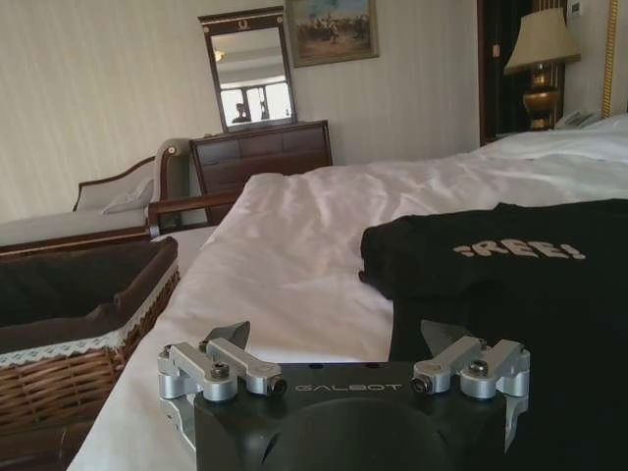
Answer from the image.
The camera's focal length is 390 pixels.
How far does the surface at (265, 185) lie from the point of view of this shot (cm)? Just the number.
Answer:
144.2
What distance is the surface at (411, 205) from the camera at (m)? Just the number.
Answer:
0.842
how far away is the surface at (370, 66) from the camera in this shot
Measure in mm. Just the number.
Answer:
3500
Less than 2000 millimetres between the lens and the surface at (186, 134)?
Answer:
no
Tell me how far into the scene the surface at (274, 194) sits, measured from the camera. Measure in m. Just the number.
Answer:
1.238
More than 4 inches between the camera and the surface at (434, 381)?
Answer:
yes
